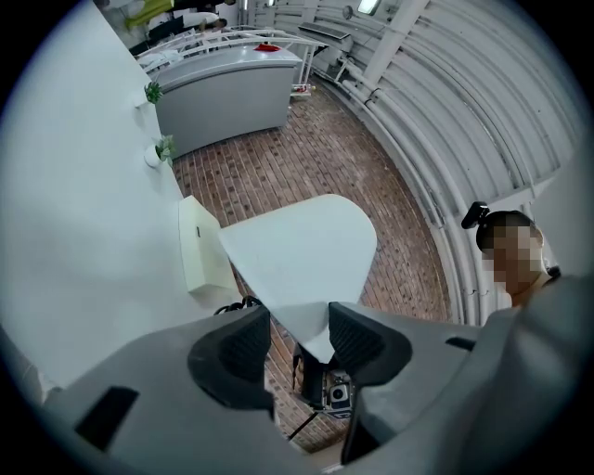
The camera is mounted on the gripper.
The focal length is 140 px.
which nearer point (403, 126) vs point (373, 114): point (403, 126)
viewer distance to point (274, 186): 38 inches
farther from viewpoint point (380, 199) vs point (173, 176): point (380, 199)
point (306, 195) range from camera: 39 inches
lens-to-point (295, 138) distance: 43 inches
